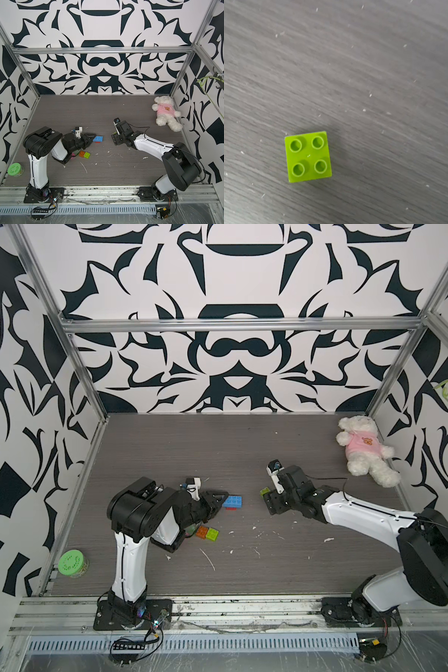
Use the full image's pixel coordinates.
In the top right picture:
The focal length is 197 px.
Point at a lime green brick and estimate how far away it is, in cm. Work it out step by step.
Position in the image: (308, 156)
Endpoints: (286, 159), (329, 154)
Apparent size = √((329 - 286)² + (159 - 154)²) = 43 px
Real size ≈ 3.0 cm
Depth = focal length × real size / apparent size = 197 × 3.0 / 43 = 13.7 cm
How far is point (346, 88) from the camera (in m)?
0.17
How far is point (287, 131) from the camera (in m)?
0.16
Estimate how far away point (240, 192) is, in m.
0.15
